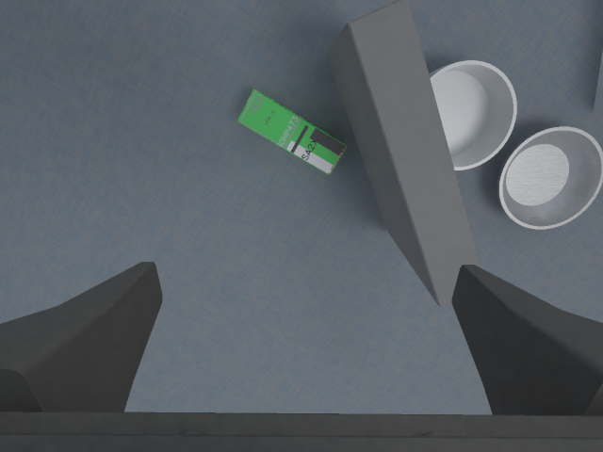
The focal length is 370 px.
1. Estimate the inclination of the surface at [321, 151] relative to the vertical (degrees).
around 90 deg
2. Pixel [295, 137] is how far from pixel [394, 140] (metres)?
around 0.111 m
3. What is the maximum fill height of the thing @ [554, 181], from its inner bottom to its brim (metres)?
around 0.018 m
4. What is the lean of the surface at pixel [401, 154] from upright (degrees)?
around 90 deg
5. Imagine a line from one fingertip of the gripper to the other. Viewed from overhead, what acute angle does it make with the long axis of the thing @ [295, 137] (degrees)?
around 30 deg
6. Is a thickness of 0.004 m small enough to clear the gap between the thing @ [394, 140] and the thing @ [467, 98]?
yes
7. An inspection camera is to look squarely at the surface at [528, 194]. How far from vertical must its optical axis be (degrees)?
around 0 deg
